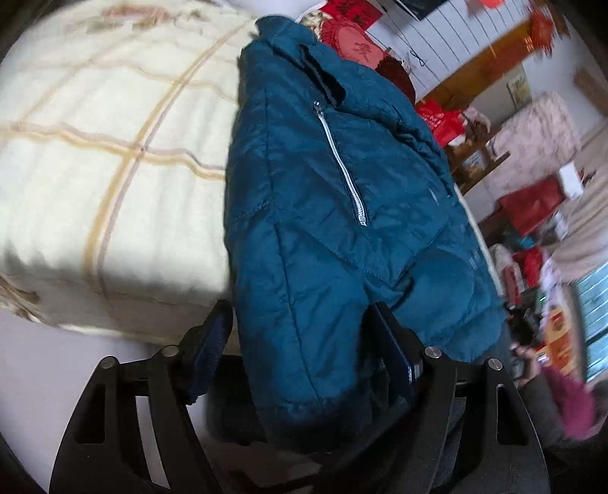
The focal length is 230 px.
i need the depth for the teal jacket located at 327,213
approx. 12.0 cm
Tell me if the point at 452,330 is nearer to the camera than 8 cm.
no
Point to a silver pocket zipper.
342,167
